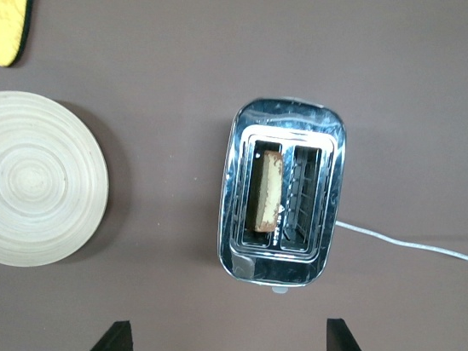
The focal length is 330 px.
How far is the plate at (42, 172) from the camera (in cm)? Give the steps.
True size ≈ 28.9 cm
Edge pixels: (42, 96), (42, 264)
Size in the image = 264 - 96 = 168 px
Distance = focal length · true size / size in the image = 330 · 28.9 / 168 = 56.8 cm
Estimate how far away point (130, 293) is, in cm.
63.4
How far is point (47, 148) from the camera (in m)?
0.569
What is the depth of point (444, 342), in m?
0.655
